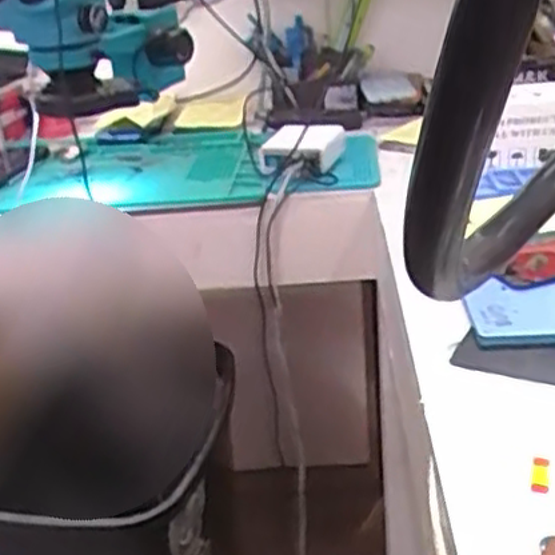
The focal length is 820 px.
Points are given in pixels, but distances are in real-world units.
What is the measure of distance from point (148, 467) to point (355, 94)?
699 millimetres

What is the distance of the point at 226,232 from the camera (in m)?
1.036

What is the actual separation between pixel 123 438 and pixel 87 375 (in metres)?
0.119

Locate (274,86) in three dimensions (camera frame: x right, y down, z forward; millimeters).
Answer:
(-6, -312, 1320)

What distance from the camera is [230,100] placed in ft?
4.616

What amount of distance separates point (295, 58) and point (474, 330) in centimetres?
77.4

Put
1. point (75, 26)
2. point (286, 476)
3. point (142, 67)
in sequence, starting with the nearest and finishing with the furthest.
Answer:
point (75, 26) < point (142, 67) < point (286, 476)

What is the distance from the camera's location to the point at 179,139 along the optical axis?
4.129 feet

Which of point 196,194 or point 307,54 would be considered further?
point 307,54

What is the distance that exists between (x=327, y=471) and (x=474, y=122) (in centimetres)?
166.4

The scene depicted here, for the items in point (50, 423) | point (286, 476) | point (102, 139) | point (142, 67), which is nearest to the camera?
point (142, 67)

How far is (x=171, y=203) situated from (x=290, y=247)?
0.620 feet

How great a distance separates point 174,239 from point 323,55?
0.499m

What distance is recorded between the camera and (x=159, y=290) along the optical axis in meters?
1.143

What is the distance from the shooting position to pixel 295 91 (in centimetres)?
131.3

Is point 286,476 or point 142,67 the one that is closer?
point 142,67

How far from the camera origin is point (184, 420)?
1.344 metres

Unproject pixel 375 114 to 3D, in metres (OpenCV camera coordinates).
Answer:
(0.160, -0.267, 1.320)

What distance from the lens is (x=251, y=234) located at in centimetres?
101.2

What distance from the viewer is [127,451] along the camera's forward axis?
1385 mm

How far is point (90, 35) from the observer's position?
88.8 centimetres

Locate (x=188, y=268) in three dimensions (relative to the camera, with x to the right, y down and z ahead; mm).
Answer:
(-116, -12, 1080)

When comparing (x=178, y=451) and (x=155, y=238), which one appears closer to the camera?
(x=155, y=238)
